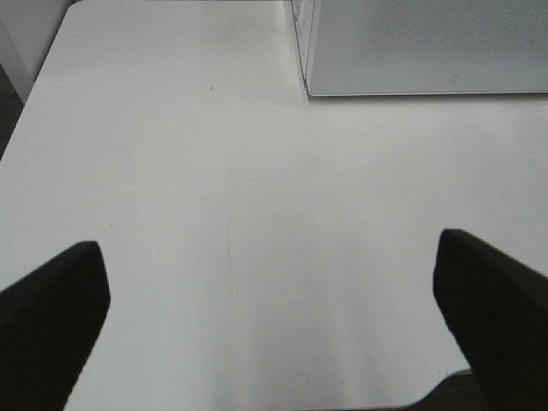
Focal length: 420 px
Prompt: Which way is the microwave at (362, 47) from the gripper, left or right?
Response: Right

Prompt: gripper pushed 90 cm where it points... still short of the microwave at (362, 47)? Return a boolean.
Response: False

